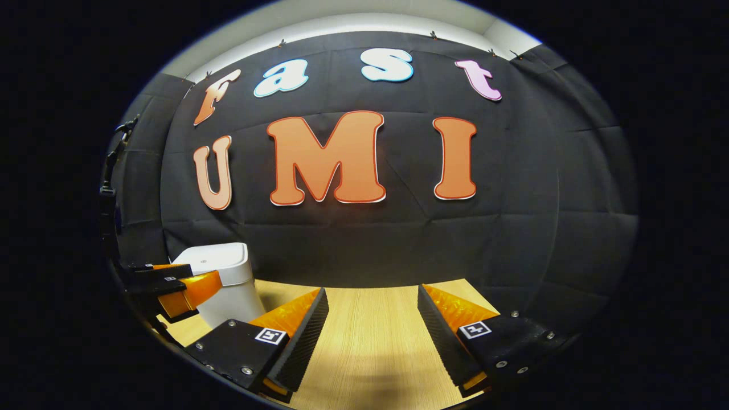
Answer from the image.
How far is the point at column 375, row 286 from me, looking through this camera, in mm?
The point at column 375, row 286 sits about 668 mm away.
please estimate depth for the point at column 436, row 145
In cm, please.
About 57.9 cm from the camera.
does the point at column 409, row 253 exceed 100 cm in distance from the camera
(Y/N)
N.
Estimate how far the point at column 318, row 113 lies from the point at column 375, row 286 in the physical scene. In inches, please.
Looks like 29.7 in.
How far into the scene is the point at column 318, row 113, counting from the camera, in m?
Approximately 0.524 m.
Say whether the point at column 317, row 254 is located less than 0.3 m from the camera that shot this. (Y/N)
N.
